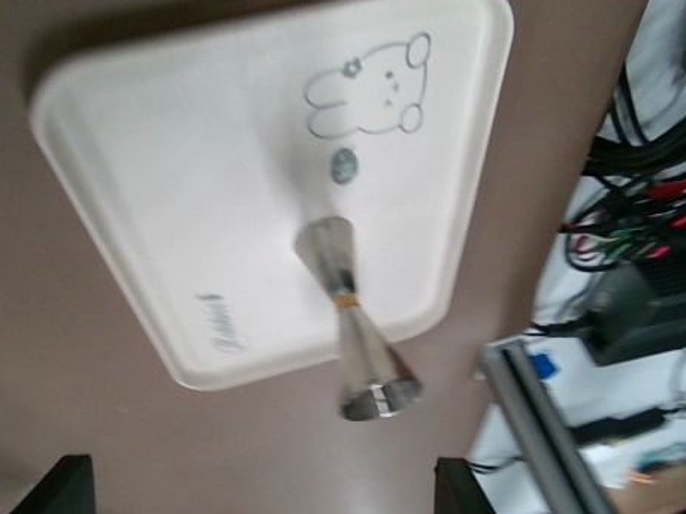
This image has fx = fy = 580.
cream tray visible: Yes.
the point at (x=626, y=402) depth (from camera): 94.2 centimeters.
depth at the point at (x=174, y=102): 25.8 centimeters.
